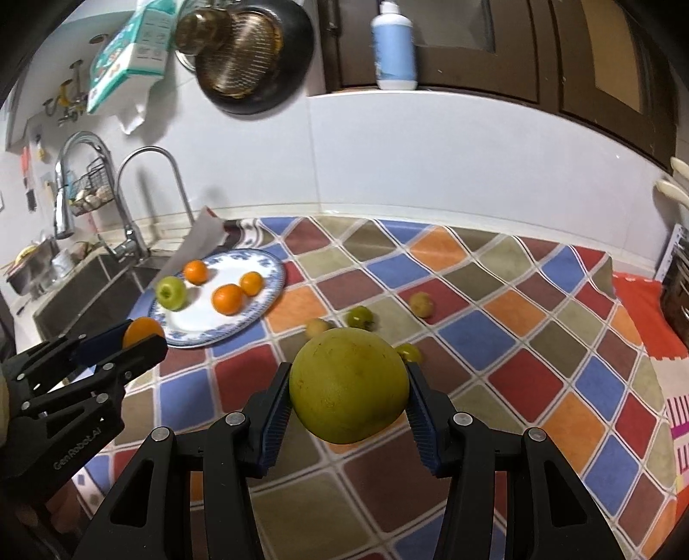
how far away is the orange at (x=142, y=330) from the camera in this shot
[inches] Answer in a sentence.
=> The camera is separated from the orange at (x=142, y=330) by 5 inches.
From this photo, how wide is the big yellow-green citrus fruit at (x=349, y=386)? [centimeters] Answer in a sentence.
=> To fit around the big yellow-green citrus fruit at (x=349, y=386), the fingers should spread 5 centimeters.
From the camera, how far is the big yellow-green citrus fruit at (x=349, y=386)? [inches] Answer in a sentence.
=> The distance from the camera to the big yellow-green citrus fruit at (x=349, y=386) is 3 inches.
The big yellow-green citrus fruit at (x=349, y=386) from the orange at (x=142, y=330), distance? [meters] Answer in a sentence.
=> As the crow flies, the big yellow-green citrus fruit at (x=349, y=386) to the orange at (x=142, y=330) is 0.14 meters.
